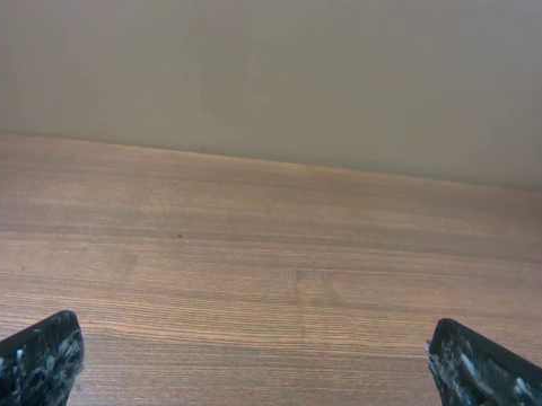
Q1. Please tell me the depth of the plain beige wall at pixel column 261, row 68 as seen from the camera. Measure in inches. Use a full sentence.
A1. The distance between the camera and the plain beige wall at pixel column 261, row 68 comes out to 22.2 in.

